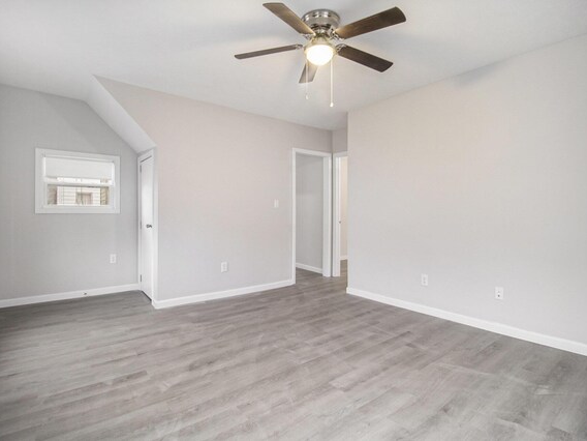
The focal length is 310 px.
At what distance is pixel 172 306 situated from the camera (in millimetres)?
3655

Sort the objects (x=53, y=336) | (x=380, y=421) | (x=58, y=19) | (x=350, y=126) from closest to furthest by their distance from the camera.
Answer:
(x=380, y=421) → (x=58, y=19) → (x=53, y=336) → (x=350, y=126)

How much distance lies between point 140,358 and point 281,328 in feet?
4.19

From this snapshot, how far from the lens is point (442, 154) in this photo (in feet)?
11.2

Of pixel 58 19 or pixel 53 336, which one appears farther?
pixel 53 336

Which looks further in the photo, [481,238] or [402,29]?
[481,238]

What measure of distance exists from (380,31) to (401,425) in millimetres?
2660

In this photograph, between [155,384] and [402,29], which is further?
[402,29]

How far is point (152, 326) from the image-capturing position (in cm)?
305

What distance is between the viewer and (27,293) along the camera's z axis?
360 cm

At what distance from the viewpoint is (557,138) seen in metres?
2.71

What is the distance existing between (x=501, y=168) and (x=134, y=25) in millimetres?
3358

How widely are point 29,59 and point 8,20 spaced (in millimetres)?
710

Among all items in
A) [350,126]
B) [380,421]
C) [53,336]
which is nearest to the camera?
[380,421]

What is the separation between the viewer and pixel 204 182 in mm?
3949

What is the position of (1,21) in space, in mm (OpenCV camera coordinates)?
(-2195, -1494, 2242)

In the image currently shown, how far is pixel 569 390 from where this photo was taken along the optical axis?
83.3 inches

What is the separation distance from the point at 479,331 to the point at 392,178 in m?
1.87

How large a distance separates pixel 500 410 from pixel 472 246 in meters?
1.67

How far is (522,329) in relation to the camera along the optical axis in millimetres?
2918

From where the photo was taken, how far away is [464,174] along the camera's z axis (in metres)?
3.25

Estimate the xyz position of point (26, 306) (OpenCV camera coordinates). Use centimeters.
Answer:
(-314, 101, 352)

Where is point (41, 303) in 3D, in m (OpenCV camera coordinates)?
(-3.04, 1.00, 3.63)
